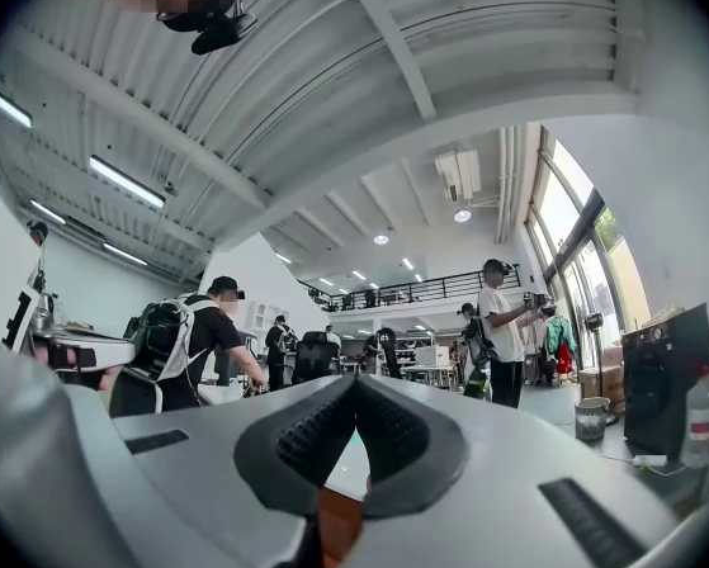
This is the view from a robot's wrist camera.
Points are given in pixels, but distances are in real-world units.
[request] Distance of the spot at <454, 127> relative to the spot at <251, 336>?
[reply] roughly 3542 mm
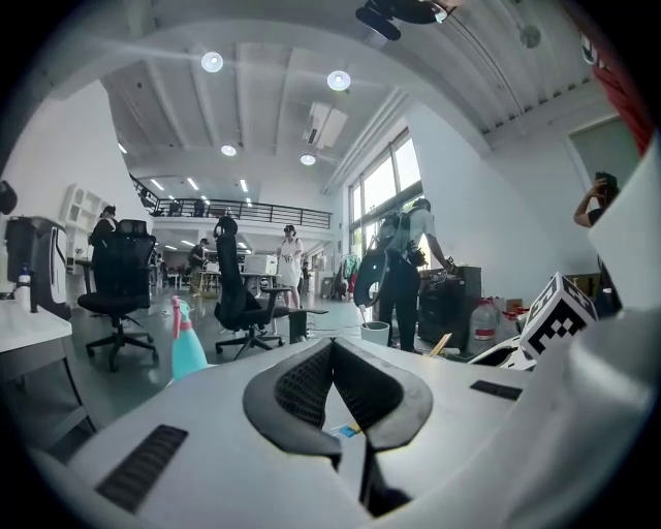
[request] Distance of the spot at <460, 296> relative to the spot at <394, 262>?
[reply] roughly 997 mm
